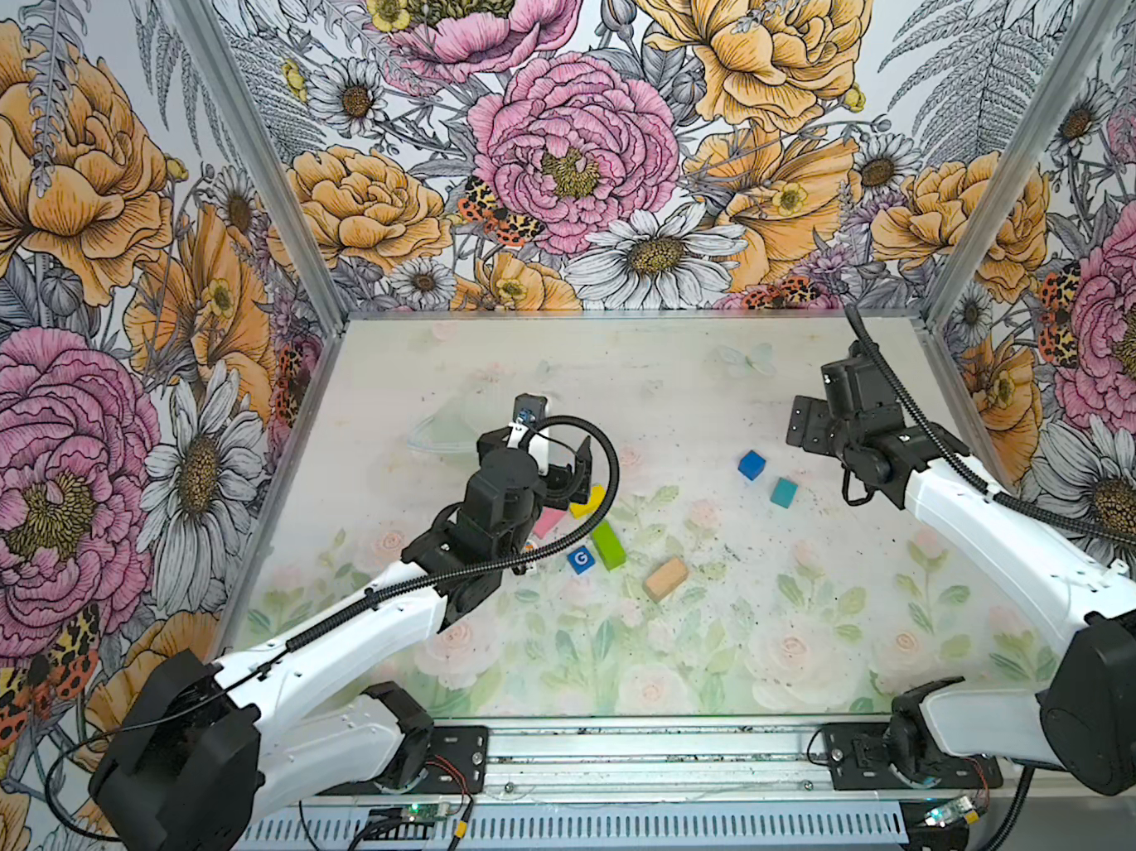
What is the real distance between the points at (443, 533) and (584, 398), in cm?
49.5
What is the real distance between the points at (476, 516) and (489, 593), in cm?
8.1
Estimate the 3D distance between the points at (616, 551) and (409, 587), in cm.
43.2
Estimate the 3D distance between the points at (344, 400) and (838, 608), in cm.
87.2
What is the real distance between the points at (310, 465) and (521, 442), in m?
0.537
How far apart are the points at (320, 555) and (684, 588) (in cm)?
53.4
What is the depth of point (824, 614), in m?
0.873
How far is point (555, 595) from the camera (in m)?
0.886
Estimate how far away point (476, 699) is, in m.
0.806
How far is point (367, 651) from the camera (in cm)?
50.9
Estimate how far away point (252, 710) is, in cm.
42.7
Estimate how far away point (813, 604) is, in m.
0.880
